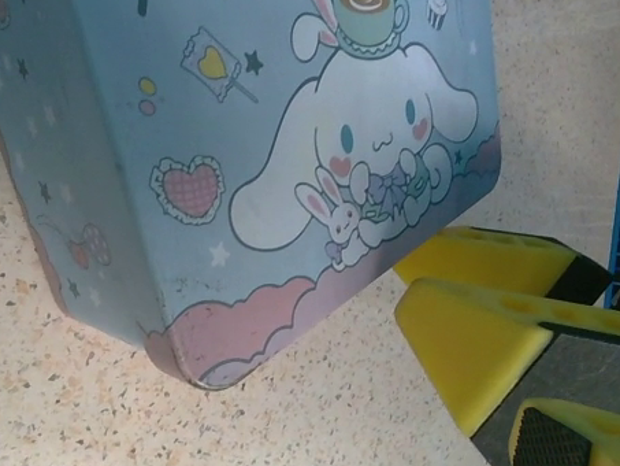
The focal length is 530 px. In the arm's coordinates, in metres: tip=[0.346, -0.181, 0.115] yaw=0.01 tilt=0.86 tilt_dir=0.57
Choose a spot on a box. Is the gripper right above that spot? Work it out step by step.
Box: pixel (237, 92)
Going straight down, the gripper lands at: (21, 323)
Error right in the picture ≈ 0.023 m
Error up in the picture ≈ 0.064 m
Picture right, in the arm's axes = (cos(yaw), sin(yaw)) = (cos(0.01), sin(0.01)) = (1.000, 0.010)
Picture up, in the arm's axes = (-sin(yaw), cos(yaw)) = (-0.010, 1.000)
Move = error right × picture right + error up × picture up = 0.023 × (1.000, 0.010) + 0.064 × (-0.010, 1.000) = (0.022, 0.064) m
Target = tip + move = (0.346, -0.181) + (0.022, 0.064) = (0.368, -0.117) m
Length of the move = √(0.022² + 0.064²) = 0.068 m
Lined up (within 0.02 m)? 0.068 ≥ 0.02, so no
